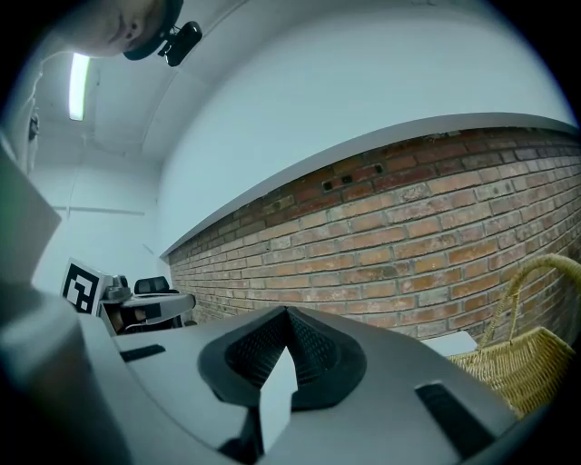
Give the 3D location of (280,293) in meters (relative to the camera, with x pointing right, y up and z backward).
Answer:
(-0.040, -0.255, -0.607)

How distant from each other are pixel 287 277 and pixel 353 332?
538 mm

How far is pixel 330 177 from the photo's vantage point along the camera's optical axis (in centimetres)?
49.5

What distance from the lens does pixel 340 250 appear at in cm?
47.5

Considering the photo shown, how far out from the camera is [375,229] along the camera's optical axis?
41.6 centimetres

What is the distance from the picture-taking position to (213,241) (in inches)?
35.73

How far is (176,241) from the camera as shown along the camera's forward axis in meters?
1.019

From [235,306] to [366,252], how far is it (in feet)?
2.570

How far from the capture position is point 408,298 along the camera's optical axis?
34.8cm

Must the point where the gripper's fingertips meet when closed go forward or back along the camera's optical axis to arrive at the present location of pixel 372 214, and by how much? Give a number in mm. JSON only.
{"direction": "forward", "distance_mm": 314}

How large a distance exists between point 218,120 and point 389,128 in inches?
40.96

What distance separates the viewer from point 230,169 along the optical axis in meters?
0.597

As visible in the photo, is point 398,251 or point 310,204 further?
point 310,204

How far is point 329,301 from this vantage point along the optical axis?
49.0cm

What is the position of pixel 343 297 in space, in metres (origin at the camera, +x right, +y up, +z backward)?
(0.201, -0.216, -0.463)

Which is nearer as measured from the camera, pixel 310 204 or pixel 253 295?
pixel 310 204

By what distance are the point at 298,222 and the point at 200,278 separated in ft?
3.332

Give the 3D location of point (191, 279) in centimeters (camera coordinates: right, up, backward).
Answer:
(-95.5, -40.0, -115.7)

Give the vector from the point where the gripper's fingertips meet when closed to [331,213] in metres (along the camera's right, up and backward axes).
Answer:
(0.167, 0.144, -0.389)

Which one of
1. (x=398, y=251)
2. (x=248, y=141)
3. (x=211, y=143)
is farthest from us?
(x=211, y=143)

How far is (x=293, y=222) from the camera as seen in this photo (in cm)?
57.8

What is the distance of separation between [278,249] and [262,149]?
42.8 centimetres

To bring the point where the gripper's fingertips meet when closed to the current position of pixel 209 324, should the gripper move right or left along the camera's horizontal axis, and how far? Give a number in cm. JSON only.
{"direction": "left", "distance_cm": 4.2}

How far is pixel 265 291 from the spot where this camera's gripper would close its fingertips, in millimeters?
595

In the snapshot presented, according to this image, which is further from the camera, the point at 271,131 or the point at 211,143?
the point at 211,143

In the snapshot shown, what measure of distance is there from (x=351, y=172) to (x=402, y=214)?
0.232 metres

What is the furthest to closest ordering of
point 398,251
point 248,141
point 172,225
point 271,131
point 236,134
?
point 172,225, point 236,134, point 248,141, point 271,131, point 398,251
